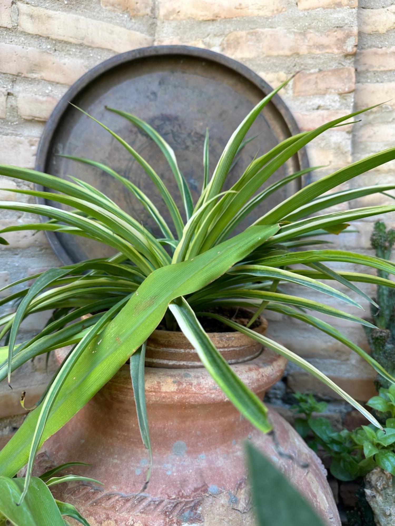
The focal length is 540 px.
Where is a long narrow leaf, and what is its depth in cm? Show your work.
Pixel: (58, 386)
Edge pixels: (18, 503), (124, 298)
Size in the image = √((124 - 18)² + (503 - 298)²) = 231 px
True size ≈ 24.2 cm
Depth = focal length · true size / size in the image = 540 · 24.2 / 231 = 56.6 cm
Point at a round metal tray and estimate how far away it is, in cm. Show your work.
Pixel: (174, 115)
Edge pixels: (35, 165), (278, 96)
Size in the image = √((278 - 35)² + (165 - 96)²) = 253 px
True size ≈ 45.1 cm
Depth = focal length · true size / size in the image = 540 · 45.1 / 253 = 96.3 cm
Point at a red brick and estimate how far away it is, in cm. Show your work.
Pixel: (79, 29)
Edge pixels: (19, 16), (151, 42)
Size in the image = √((151 - 19)² + (42 - 16)²) = 135 px
True size ≈ 24.0 cm
Depth = focal length · true size / size in the image = 540 · 24.0 / 135 = 96.0 cm
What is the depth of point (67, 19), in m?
0.944
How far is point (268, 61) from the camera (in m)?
0.980
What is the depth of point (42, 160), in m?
0.917
